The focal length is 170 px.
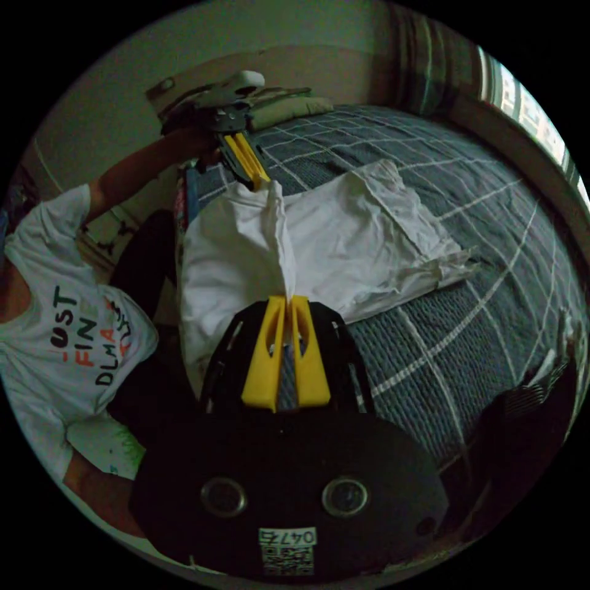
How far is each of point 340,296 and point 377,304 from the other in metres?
0.056

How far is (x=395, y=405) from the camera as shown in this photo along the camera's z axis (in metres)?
0.189

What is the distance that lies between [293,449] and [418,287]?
0.276 m

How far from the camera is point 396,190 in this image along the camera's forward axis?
0.933 ft

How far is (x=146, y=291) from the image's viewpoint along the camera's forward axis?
45.8 cm

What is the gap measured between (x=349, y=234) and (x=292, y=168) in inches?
11.65

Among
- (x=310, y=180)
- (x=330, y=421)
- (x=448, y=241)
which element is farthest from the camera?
(x=310, y=180)

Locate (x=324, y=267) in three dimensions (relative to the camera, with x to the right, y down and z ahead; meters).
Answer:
(0.042, -0.053, 0.266)

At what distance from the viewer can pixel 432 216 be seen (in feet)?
0.907

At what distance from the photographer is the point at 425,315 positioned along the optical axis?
8.96 inches

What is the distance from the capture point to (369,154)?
39.5cm

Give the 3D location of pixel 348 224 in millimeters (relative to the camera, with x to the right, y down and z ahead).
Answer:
(94, -139, 291)

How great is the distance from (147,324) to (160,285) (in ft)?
0.542

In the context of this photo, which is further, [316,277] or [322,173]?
[322,173]

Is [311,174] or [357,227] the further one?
[311,174]

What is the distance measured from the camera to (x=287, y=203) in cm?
33.4

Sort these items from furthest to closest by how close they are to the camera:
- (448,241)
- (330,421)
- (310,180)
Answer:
1. (310,180)
2. (448,241)
3. (330,421)

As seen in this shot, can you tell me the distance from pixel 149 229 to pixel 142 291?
21.7 centimetres

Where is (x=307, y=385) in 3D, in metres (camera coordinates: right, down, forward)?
(0.004, 0.033, 0.064)

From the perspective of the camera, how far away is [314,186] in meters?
0.355

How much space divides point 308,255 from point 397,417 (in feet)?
0.914

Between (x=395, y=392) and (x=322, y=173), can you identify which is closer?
(x=395, y=392)

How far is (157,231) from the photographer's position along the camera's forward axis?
1.499 feet
